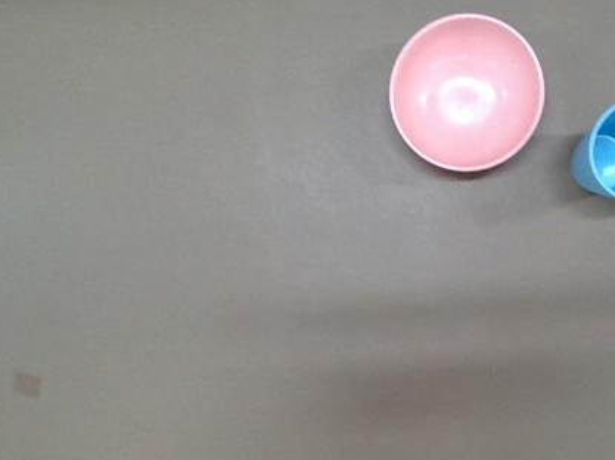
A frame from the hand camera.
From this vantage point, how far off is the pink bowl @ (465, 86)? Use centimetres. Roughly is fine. 54 cm
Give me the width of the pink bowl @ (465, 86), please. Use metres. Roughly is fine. 0.14 m
